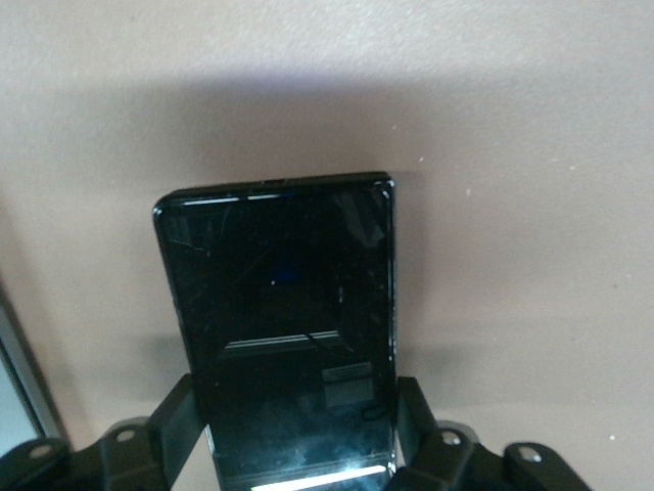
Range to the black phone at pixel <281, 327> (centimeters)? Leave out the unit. 13
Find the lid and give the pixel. not in this picture
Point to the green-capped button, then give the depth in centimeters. not in this picture
